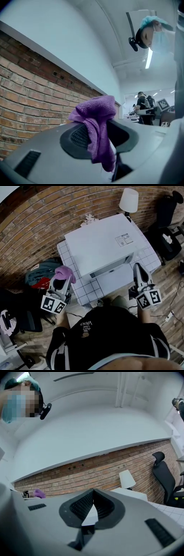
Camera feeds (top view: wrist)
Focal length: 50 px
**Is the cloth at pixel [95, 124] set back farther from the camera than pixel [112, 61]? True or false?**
false

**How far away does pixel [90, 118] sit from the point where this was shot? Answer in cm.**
9.2 cm

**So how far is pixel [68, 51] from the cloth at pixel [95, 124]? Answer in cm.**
57.9 cm

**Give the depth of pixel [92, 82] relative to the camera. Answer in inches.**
26.5 in

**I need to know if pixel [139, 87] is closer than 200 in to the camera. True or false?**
true

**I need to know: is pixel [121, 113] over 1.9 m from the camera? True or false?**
true

